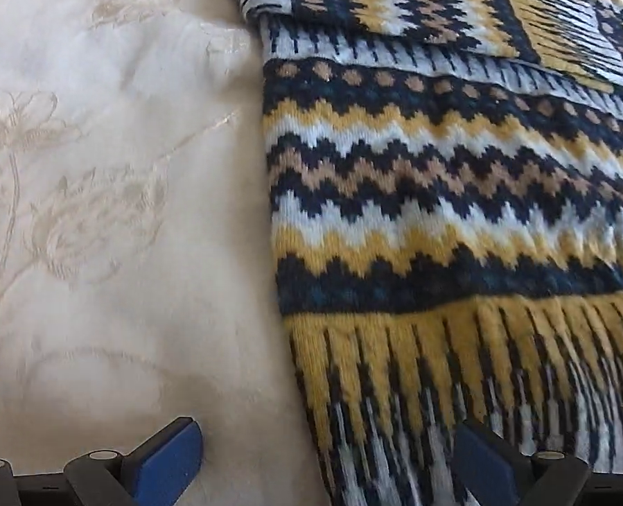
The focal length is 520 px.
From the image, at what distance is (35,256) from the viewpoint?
0.169m

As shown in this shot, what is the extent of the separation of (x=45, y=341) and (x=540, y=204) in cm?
21.6

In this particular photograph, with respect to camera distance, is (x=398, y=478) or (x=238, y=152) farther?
(x=238, y=152)

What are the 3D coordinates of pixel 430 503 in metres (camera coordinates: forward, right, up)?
(0.152, 0.039, -0.081)

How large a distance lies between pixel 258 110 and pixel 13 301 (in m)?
0.137

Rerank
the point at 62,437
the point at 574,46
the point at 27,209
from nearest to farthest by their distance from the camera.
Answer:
the point at 62,437 < the point at 27,209 < the point at 574,46

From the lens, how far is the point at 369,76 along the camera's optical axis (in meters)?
0.256

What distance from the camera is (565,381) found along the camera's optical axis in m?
0.169

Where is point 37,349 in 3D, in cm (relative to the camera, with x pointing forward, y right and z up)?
(15.1, -9.1, -3.0)

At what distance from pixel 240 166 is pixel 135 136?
0.162ft

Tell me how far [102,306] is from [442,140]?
16.9 centimetres

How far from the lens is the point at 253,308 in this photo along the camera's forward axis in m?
0.175

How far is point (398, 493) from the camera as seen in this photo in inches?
5.93

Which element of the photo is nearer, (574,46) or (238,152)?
(238,152)

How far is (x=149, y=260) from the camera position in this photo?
7.06 inches

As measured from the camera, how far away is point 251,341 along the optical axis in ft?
0.554

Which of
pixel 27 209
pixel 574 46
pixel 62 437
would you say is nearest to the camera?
pixel 62 437

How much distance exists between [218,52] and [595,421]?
24.2cm

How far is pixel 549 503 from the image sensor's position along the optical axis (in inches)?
2.84

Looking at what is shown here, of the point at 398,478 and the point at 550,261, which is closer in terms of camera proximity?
the point at 398,478

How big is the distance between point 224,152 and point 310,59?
0.242 feet

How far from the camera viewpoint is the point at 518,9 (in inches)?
12.37

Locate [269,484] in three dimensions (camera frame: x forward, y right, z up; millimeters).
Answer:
(153, -14, -73)
